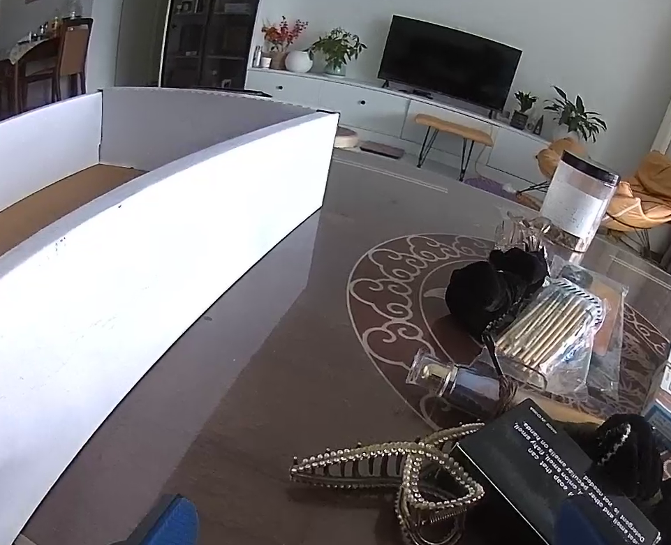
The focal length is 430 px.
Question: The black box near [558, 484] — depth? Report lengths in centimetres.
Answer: 16 cm

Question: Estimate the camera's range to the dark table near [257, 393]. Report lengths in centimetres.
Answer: 22 cm

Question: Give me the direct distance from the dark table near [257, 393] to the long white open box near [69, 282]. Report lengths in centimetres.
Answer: 12 cm

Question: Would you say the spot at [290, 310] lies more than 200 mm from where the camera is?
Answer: yep

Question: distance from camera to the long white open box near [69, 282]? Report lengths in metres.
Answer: 0.14 m

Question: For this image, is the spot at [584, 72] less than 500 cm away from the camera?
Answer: yep

